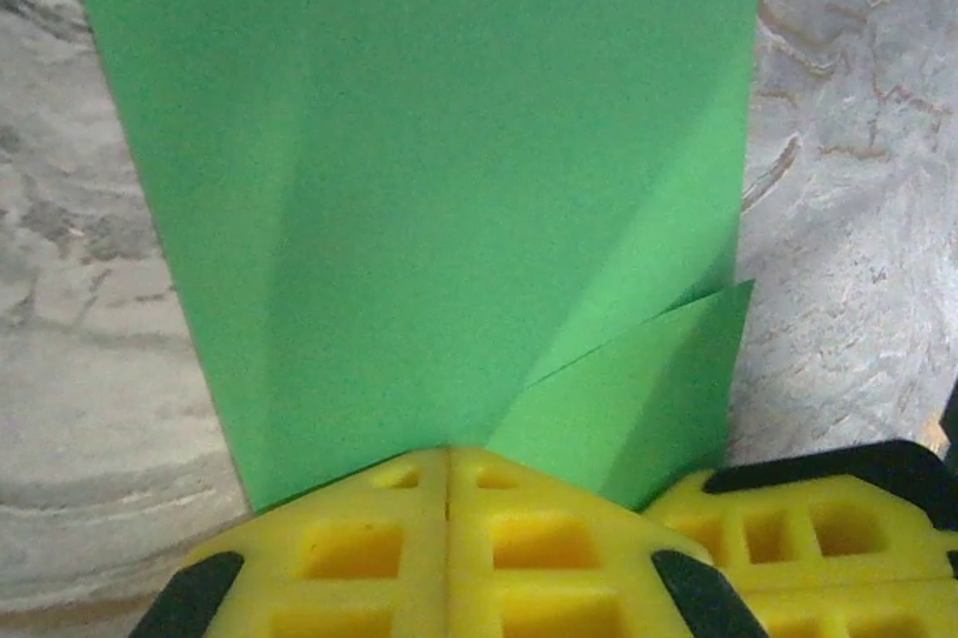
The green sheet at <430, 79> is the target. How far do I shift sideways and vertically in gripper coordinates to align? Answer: left: 0.2 cm, up: 5.6 cm
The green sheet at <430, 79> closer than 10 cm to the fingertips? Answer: yes
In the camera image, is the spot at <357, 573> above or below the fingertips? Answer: below
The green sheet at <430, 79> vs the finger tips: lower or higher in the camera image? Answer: higher
